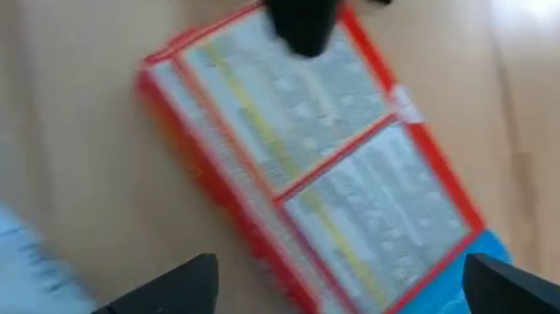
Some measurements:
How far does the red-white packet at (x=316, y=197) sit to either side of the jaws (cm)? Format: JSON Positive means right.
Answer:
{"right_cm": -1.0}
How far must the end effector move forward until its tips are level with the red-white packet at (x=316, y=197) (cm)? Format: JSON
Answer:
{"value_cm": 2.2}
